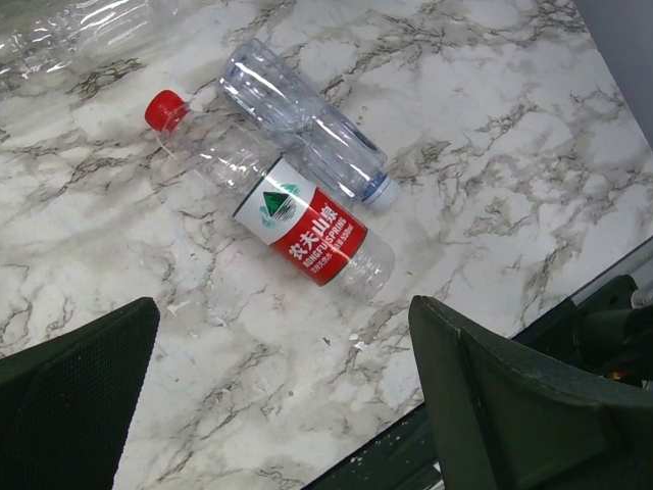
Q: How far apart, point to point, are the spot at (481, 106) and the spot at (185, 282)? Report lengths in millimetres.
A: 373 millimetres
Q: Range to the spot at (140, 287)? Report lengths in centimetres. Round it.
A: 34 centimetres
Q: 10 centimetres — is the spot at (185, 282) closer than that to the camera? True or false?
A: False
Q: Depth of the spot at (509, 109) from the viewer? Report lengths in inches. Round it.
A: 20 inches
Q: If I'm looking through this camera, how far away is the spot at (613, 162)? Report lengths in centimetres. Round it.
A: 57 centimetres
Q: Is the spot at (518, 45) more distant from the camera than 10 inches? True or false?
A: True
